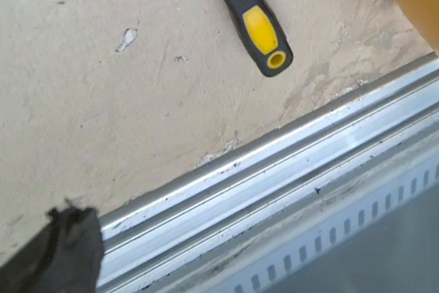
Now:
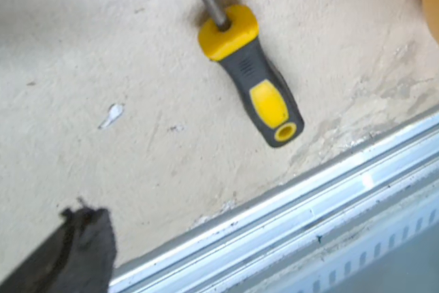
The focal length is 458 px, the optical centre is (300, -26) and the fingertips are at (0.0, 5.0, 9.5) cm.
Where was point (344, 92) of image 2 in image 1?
[330, 36]
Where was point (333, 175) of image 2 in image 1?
[326, 123]
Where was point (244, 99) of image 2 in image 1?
[239, 27]
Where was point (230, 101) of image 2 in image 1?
[228, 35]
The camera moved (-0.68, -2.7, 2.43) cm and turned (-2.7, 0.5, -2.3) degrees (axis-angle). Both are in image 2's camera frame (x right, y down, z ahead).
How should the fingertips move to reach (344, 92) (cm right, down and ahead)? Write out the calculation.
In image 1: (330, 36)
Lens distortion: small
Corrected for the turn = (330, 36) rotated by (2.7, -0.5, 2.3) degrees = (324, 15)
Disparity in y = 15 - 92 = -77 px
Pixels from centre = 15 - (-26) = 41 px
Depth = (focal length * move down - pixels from centre * move ahead) / disparity = (458 * (-2.7) - 41 * 2.43) / (-77) = (-1236.6 - 99.63) / (-77) = -1336.23 / (-77) = 17.4 cm
Right of the camera ~ 1.7 cm
Down from the camera ~ 4.2 cm
Offset = (right, down, depth) - fingertips = (1.7, 4.2, 17.4) - (0.0, 5.0, 9.5) = (1.7, -0.8, 7.9) cm
Between the fingers? no
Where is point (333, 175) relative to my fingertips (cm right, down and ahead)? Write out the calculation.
In image 1: (326, 123)
Lens distortion: small
Corrected for the turn = (326, 123) rotated by (2.7, -0.5, 2.3) degrees = (316, 100)
Disparity in y = 100 - 175 = -75 px
Pixels from centre = 100 - (-26) = 126 px
Depth = (focal length * move down - pixels from centre * move ahead) / disparity = (458 * (-2.7) - 126 * 2.43) / (-75) = (-1236.6 - 306.18) / (-75) = -1542.78 / (-75) = 20.6 cm
Right of the camera ~ 1.5 cm
Down from the camera ~ 8.5 cm
Offset = (right, down, depth) - fingertips = (1.5, 8.5, 20.6) - (0.0, 5.0, 9.5) = (1.5, 3.5, 11.1) cm
Between the fingers? no
